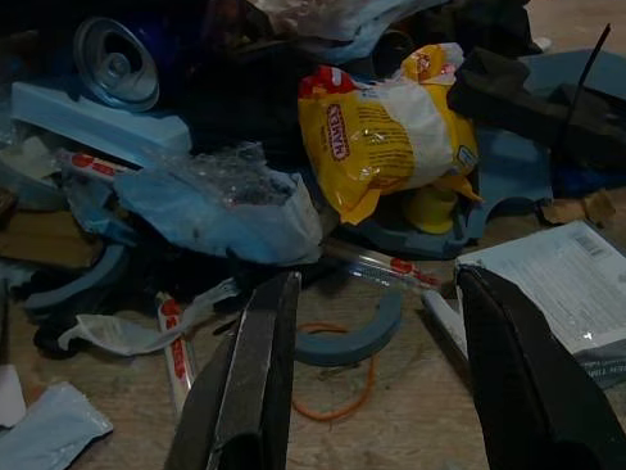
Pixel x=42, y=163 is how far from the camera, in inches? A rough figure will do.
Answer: Seen from the camera, pixel x=42, y=163 lies at a depth of 11 inches.
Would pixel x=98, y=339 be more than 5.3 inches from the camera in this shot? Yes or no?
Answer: yes
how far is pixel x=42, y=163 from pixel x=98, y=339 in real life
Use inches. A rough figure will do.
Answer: A string stretched from pixel x=98, y=339 to pixel x=42, y=163 would measure 4 inches.
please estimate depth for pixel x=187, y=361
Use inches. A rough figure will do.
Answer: The camera sees pixel x=187, y=361 at a depth of 9 inches.
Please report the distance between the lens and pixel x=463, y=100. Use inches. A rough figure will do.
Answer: The z-distance from the camera to pixel x=463, y=100 is 10 inches.
